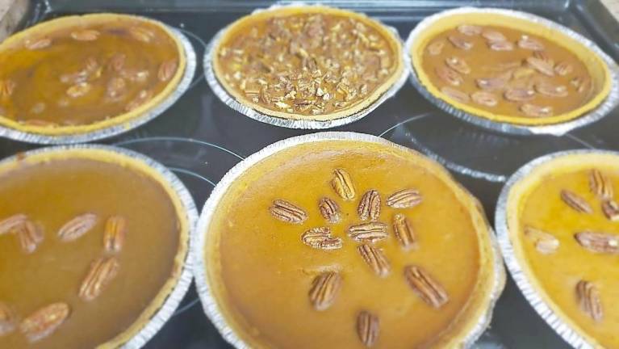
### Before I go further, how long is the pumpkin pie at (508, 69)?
22.9 centimeters

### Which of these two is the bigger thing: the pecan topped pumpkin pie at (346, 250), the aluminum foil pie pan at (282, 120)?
the pecan topped pumpkin pie

